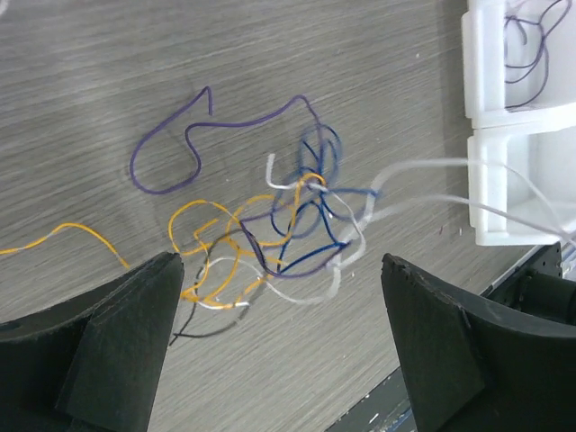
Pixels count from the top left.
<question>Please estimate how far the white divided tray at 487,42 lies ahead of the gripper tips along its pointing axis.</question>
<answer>The forward distance from the fingertips along the tool axis to the white divided tray at 487,42 is 23.9 cm.</answer>
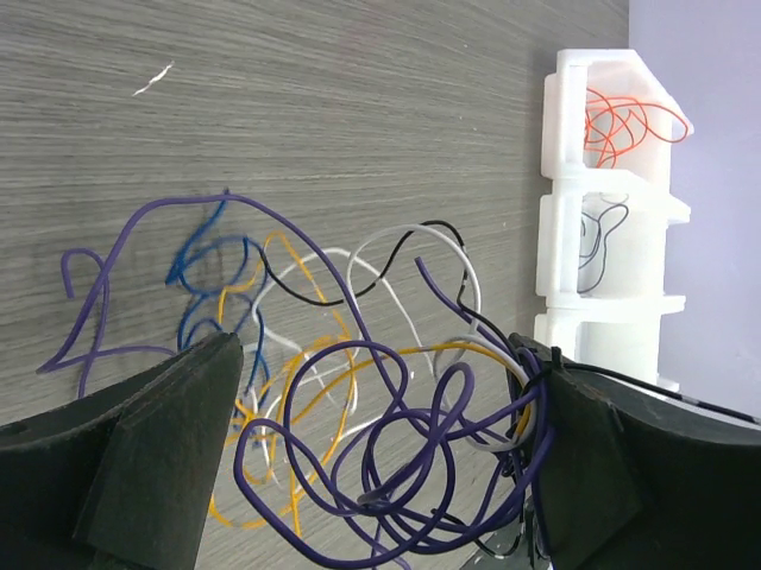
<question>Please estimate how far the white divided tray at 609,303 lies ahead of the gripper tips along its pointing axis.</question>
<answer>The forward distance from the fingertips along the tool axis to the white divided tray at 609,303 is 18.1 cm.</answer>
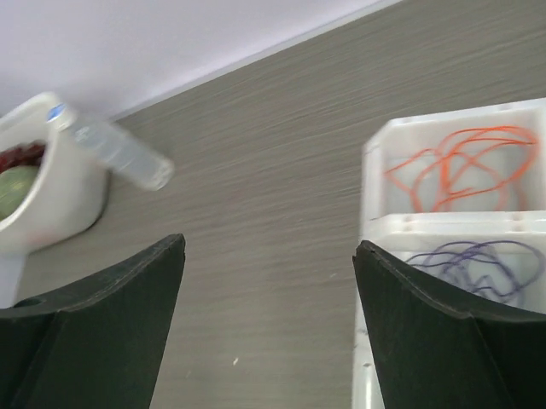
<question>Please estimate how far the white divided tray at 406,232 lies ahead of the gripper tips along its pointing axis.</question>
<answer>The forward distance from the fingertips along the tool axis to the white divided tray at 406,232 is 10.6 cm.</answer>
